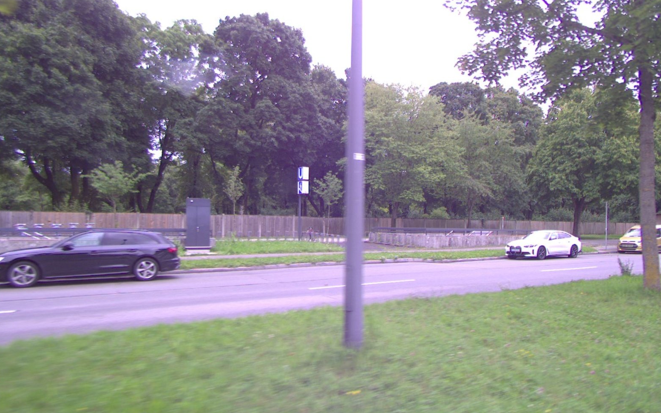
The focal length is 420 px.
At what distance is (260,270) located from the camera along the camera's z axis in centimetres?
1372

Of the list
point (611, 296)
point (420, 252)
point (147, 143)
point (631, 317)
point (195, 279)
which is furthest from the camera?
point (147, 143)

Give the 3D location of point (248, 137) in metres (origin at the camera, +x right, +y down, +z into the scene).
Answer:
(-6.75, -5.40, 34.50)

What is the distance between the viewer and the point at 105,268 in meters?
11.4

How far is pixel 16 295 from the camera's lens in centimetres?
869

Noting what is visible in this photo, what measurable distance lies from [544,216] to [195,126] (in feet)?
151

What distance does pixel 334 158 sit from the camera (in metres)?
36.7

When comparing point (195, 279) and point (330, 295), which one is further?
point (195, 279)

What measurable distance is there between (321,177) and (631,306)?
36.7 meters

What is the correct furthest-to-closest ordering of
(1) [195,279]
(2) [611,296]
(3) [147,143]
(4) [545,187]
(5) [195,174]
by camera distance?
(5) [195,174], (4) [545,187], (3) [147,143], (1) [195,279], (2) [611,296]

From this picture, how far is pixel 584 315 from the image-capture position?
19.3ft

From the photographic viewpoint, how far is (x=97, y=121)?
30142 millimetres

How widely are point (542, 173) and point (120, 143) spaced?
117 feet

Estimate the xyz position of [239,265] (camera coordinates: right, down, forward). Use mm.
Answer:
(-3324, 2108, 15391)

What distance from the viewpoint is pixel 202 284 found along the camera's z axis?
1024cm

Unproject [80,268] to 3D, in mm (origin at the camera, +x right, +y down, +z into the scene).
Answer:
(-6608, 1585, 11118)

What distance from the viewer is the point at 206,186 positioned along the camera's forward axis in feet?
176

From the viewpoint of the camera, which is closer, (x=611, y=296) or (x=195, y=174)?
(x=611, y=296)

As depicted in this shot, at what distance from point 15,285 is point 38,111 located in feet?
70.6

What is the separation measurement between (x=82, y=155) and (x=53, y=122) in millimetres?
3080

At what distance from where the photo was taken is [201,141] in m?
39.2

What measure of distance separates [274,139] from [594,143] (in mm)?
30026

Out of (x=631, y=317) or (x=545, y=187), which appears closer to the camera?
(x=631, y=317)
